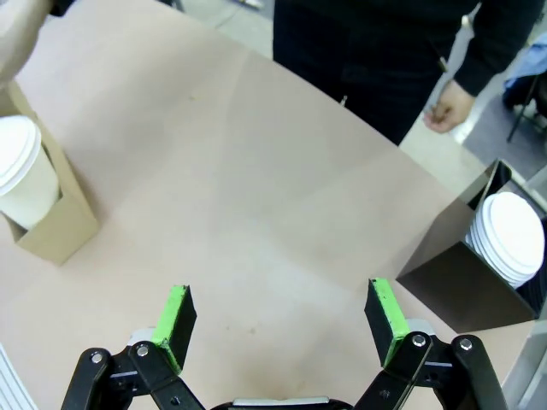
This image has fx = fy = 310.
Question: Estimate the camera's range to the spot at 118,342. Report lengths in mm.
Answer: 302

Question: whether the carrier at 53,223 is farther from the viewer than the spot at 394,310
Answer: Yep.

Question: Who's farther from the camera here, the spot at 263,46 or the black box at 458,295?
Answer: spot at 263,46

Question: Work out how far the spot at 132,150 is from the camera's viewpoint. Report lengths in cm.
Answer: 40

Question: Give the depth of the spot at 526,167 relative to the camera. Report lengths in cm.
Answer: 138

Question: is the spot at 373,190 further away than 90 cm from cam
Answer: Nope.

